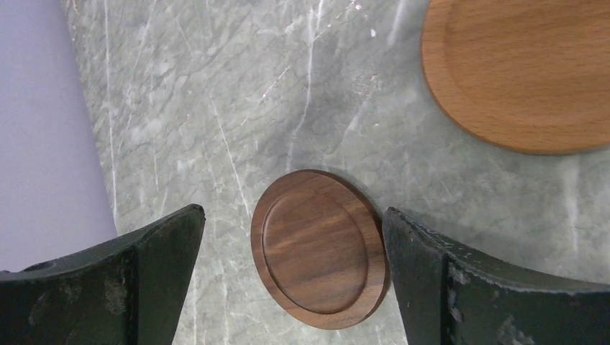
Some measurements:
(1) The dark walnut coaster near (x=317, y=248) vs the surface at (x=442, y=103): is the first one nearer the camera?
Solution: no
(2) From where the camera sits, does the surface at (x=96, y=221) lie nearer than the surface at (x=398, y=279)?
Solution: no
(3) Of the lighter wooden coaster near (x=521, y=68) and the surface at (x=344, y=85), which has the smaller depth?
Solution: the lighter wooden coaster near (x=521, y=68)
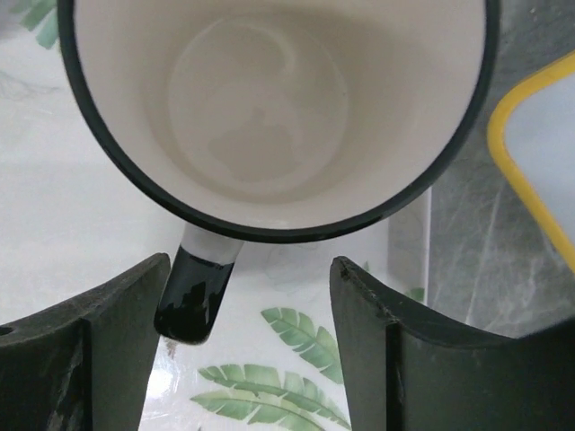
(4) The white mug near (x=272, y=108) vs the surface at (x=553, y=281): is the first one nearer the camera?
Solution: yes
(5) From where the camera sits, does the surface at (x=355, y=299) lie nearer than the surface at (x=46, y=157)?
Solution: yes
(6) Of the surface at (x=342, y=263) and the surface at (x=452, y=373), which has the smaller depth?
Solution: the surface at (x=452, y=373)
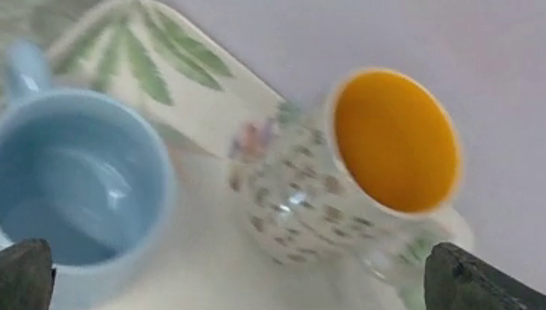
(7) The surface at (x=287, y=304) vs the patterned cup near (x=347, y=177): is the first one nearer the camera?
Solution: no
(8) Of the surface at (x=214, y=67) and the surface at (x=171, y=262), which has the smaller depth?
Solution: the surface at (x=171, y=262)
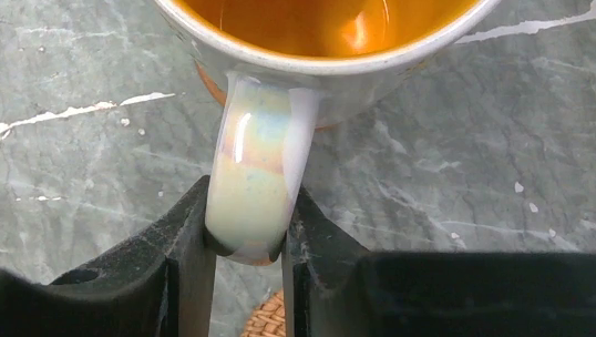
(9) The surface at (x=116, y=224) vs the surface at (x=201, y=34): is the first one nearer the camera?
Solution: no
